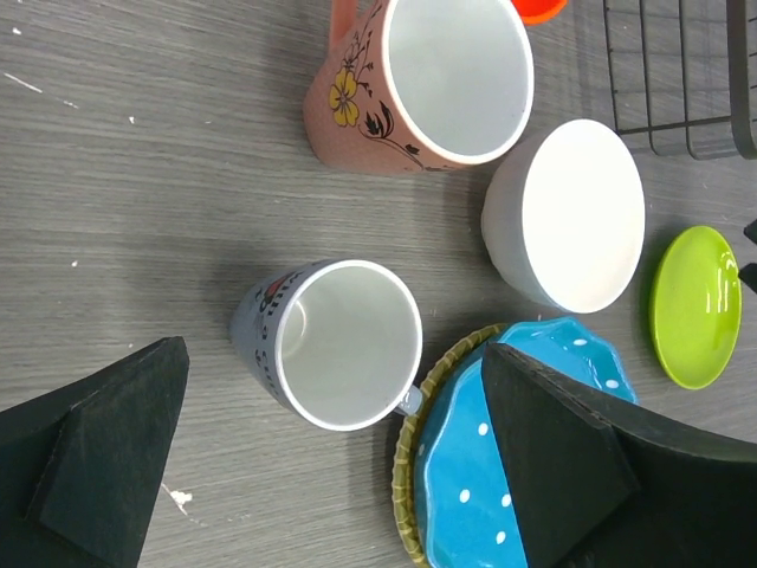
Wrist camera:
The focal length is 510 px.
Should a rope on the dish rack seen at column 737, row 113 be pulled leftwards to centre it in the frame? Answer in JSON.
=> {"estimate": "yes"}
If the dish rack seen at column 737, row 113 is the target, which direction of camera turn would correct the aim, right or left? Answer in JSON.
=> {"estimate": "right"}
